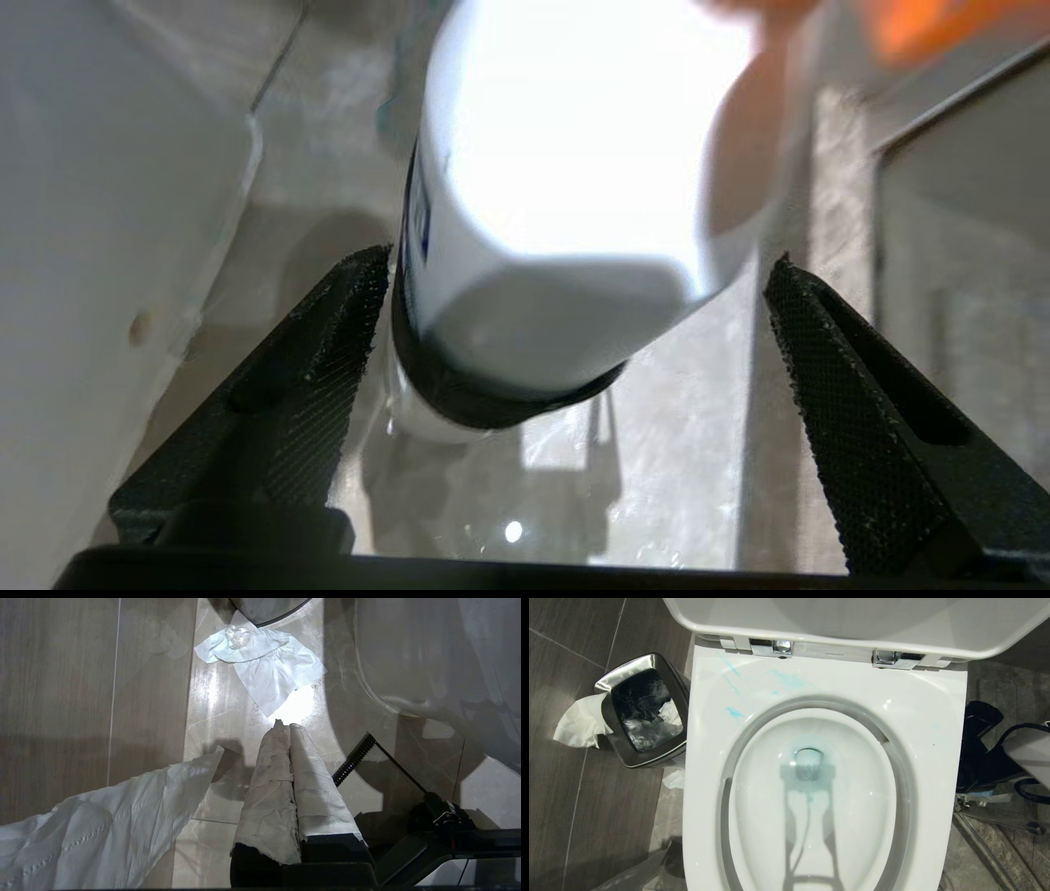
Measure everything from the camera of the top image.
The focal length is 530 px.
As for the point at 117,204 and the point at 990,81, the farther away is the point at 990,81.
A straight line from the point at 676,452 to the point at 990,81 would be 267 mm long.
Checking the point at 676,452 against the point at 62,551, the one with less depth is the point at 62,551.
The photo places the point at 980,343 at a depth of 373 mm.
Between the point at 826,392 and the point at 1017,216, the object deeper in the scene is the point at 1017,216.
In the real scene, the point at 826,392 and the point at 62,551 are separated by 281 mm, point to point.
